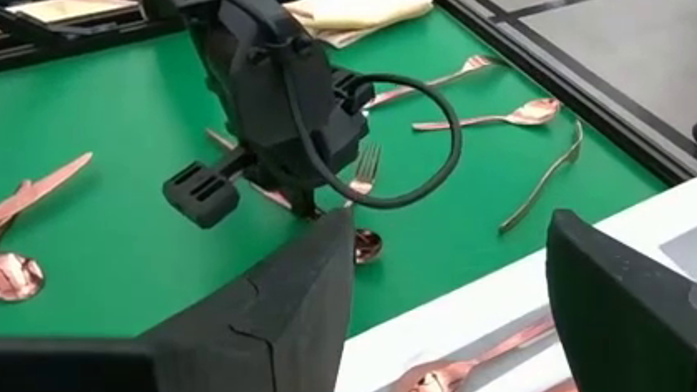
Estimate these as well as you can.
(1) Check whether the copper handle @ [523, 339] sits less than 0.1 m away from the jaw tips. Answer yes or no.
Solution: No.
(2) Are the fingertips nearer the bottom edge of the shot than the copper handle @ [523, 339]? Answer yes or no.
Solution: No.
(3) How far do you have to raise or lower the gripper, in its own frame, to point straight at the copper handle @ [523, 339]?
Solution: Down: 0.220 m.
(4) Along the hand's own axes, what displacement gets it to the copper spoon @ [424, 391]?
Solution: Right: 0.005 m; down: 0.227 m; forward: 0.174 m.
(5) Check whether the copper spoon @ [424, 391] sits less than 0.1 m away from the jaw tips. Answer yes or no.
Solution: No.
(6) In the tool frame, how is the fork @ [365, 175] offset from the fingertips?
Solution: Left: 0.044 m; down: 0.164 m; forward: 0.375 m.
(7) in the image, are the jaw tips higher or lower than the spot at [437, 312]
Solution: Higher.
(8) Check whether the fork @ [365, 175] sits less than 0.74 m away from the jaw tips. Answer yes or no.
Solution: Yes.
